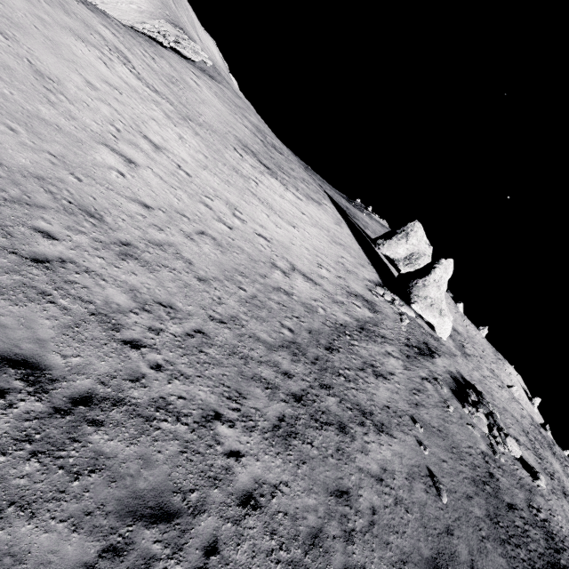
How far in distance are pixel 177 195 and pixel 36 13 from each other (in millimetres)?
11043

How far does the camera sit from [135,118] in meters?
15.6

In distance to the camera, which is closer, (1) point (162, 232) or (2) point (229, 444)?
(2) point (229, 444)

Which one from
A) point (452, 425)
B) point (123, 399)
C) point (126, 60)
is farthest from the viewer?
point (126, 60)

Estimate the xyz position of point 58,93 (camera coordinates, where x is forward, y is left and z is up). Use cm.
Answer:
(1227, 976, 822)

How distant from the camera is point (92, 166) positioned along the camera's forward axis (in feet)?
37.4

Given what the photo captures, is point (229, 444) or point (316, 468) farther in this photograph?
point (316, 468)

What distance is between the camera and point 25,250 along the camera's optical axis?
7551mm

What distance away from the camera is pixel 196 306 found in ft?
35.3

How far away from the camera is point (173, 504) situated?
6.00m

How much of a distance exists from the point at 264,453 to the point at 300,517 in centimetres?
182

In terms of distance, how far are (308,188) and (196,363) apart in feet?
95.1

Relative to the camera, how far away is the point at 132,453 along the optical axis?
20.2 feet

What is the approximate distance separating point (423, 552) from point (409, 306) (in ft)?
65.1

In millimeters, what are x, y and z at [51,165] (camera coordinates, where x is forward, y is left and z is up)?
(9883, 8107, 4123)

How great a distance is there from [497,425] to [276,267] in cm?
1840

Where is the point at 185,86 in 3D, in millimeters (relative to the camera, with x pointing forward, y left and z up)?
(23641, 8237, 16438)

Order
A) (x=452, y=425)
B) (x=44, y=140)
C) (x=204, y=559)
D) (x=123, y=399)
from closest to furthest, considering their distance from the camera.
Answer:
(x=204, y=559), (x=123, y=399), (x=44, y=140), (x=452, y=425)

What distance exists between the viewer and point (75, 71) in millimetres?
13906

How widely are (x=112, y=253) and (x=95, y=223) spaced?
1.33 meters

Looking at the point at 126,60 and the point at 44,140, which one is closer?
the point at 44,140

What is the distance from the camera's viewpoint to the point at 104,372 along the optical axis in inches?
274

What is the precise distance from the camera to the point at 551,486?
1853 cm
